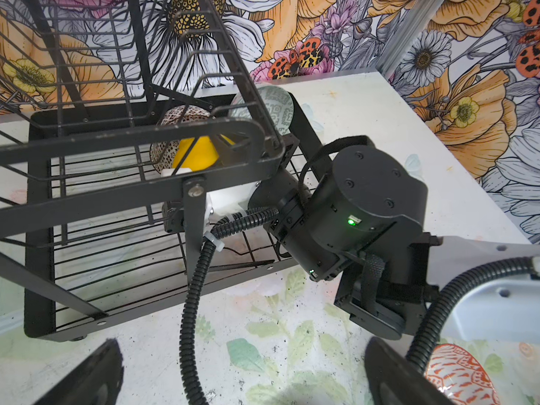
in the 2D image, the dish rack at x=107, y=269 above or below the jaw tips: above
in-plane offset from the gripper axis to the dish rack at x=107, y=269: left: 18 cm / down: 12 cm
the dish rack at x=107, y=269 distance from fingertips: 29 cm
